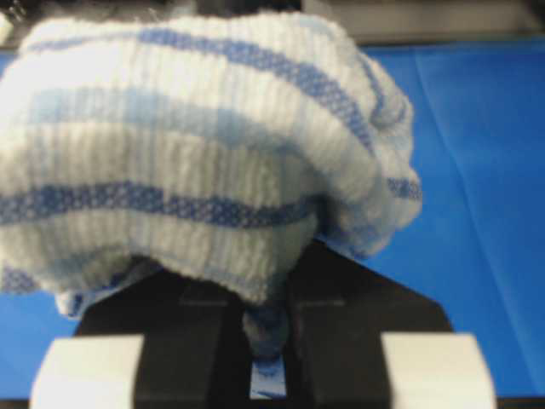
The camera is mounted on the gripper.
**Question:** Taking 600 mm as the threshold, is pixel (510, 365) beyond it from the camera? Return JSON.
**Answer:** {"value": false}

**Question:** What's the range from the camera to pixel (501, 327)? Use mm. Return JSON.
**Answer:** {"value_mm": 409}

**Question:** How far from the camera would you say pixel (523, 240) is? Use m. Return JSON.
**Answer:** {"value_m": 0.464}

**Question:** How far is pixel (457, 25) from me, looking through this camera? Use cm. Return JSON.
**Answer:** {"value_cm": 72.3}

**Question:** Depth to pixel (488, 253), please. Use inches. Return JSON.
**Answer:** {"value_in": 17.9}

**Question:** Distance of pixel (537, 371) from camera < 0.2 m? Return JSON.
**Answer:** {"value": false}

